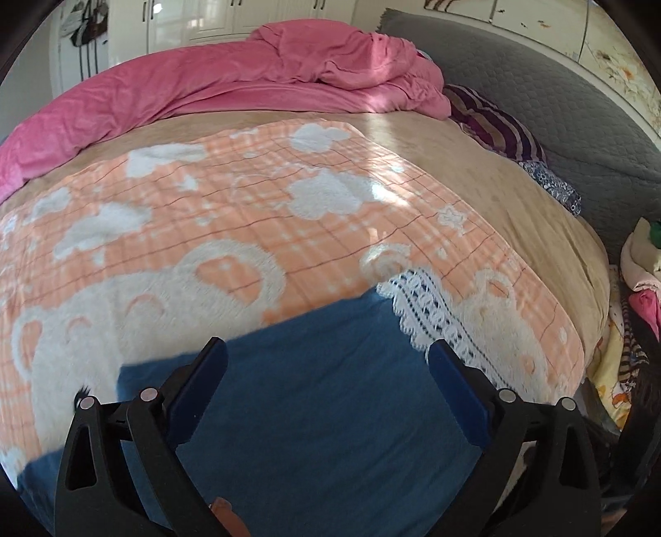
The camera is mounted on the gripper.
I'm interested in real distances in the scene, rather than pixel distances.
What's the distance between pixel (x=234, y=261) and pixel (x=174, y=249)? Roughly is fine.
About 73mm, straight-line.
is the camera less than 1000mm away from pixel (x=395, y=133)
Yes
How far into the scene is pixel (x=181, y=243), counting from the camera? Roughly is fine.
About 241mm from the camera.
